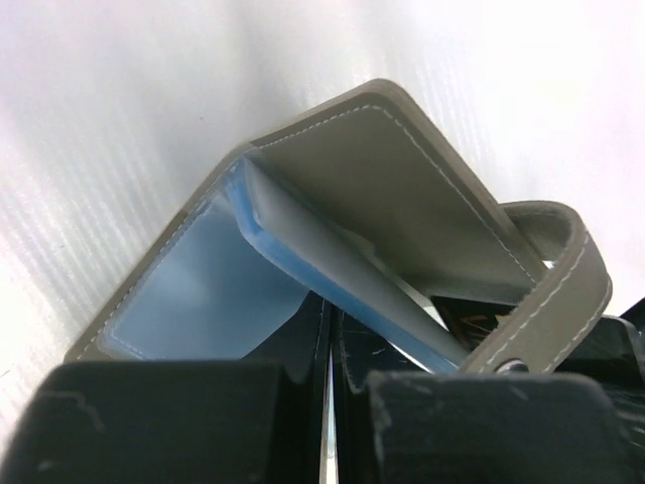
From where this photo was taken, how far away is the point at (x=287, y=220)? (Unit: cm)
~9.2 centimeters
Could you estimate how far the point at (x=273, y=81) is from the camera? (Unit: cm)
~13.3 centimeters
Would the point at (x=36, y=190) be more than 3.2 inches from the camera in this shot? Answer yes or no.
Yes
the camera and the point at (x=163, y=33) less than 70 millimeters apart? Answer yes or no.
No
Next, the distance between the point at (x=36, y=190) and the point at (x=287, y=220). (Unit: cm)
~7.6 centimeters
